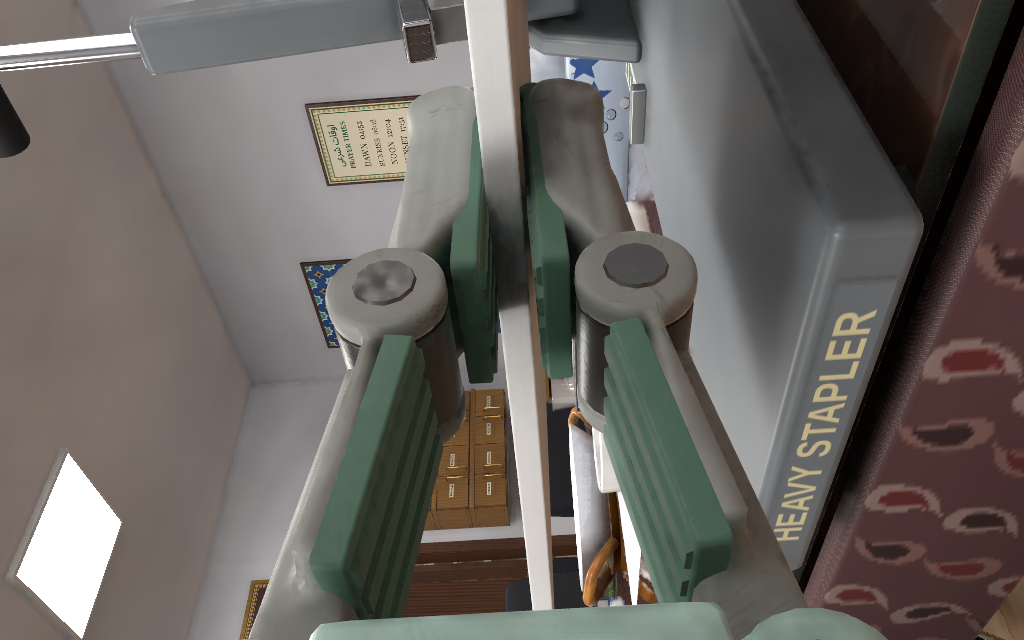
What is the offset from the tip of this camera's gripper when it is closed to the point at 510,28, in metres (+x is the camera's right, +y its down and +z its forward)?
(0.000, -0.017, -0.029)

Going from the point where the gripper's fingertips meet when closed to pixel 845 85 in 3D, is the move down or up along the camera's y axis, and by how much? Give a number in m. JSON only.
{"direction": "up", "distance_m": 0.043}

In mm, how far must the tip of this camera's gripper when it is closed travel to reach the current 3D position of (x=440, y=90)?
20

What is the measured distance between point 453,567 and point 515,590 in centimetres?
319.8

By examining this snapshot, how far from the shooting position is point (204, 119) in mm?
4570

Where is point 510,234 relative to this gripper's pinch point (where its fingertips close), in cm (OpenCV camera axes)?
(0.0, 0.8, -1.3)

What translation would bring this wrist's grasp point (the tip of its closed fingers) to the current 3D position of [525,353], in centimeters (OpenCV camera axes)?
(0.2, 2.6, 0.5)

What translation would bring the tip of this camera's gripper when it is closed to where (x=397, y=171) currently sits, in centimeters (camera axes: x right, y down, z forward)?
(-66.0, -83.6, 468.7)

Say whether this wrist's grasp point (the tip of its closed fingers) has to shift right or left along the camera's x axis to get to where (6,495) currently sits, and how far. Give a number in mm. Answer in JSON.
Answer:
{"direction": "left", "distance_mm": 1996}

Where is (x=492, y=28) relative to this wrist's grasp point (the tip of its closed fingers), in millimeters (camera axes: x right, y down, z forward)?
(-2, -15, -35)

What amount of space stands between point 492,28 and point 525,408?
0.071 metres

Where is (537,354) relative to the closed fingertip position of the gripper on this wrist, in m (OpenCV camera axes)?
(0.005, 0.027, 0.036)

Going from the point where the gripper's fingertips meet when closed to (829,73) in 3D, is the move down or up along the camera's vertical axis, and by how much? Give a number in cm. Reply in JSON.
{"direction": "up", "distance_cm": 4.7}

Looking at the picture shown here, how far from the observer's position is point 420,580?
5.255 m

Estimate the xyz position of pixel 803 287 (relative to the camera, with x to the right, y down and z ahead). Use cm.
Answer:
(7.2, -0.8, 20.5)

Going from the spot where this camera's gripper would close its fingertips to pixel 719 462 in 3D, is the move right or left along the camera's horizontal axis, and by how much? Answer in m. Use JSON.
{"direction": "right", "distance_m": 0.021}

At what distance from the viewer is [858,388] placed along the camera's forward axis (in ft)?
0.726

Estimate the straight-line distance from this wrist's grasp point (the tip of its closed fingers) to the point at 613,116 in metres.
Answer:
0.656

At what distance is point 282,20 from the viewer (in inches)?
17.24
